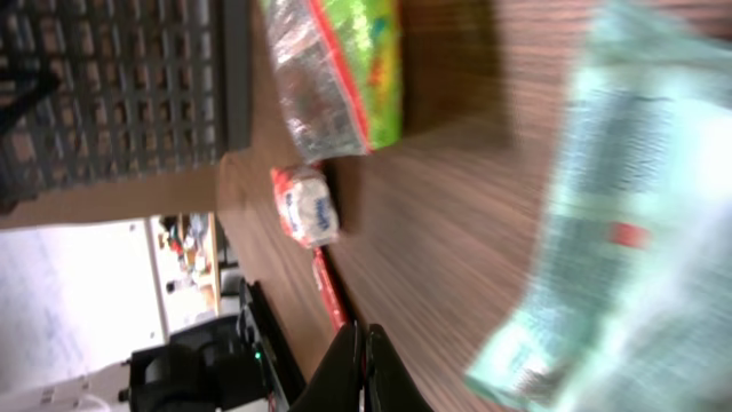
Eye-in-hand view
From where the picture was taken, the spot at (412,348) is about 207 millimeters away.
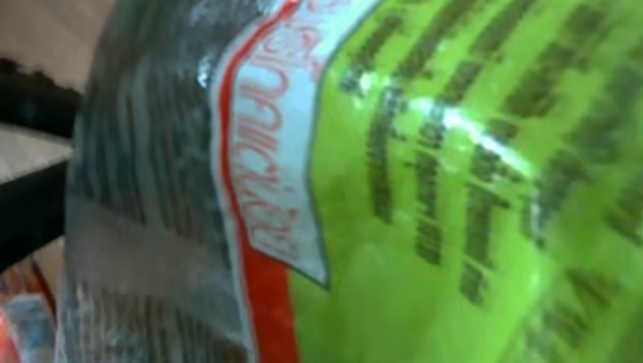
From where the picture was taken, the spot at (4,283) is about 194 millimeters away.
